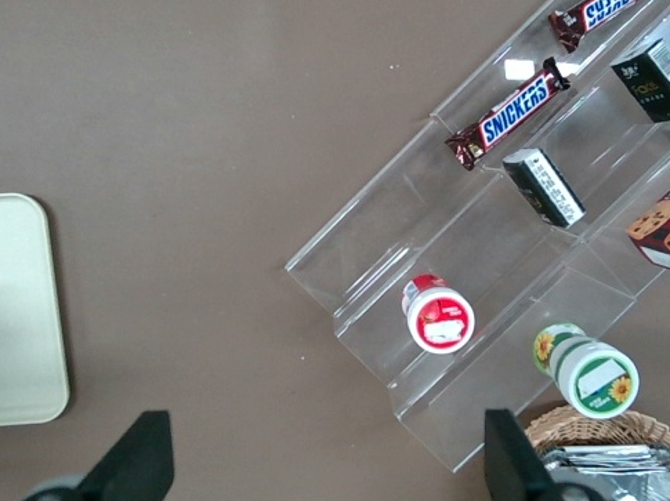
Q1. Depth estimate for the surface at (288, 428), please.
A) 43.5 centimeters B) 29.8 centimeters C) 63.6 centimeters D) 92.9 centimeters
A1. C)

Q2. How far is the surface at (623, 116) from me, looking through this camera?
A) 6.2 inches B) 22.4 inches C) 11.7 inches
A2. B)

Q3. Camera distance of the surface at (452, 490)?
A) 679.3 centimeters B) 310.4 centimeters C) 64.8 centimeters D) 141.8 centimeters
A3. C)

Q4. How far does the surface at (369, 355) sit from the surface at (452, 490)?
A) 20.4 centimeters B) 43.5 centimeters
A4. A)

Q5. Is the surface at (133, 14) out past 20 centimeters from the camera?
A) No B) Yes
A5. B)

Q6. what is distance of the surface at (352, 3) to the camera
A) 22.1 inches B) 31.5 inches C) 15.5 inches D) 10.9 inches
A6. A)

